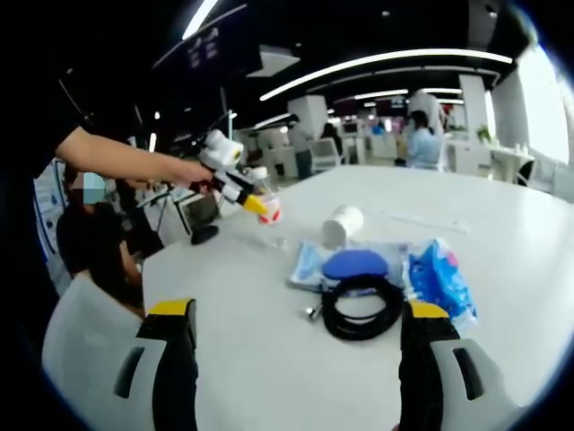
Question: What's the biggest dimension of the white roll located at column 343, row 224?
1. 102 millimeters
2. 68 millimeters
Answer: 1. 102 millimeters

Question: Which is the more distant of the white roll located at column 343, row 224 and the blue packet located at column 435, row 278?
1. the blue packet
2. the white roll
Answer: 2. the white roll

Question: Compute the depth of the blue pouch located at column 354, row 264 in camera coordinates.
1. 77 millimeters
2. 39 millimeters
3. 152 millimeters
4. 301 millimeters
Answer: 4. 301 millimeters

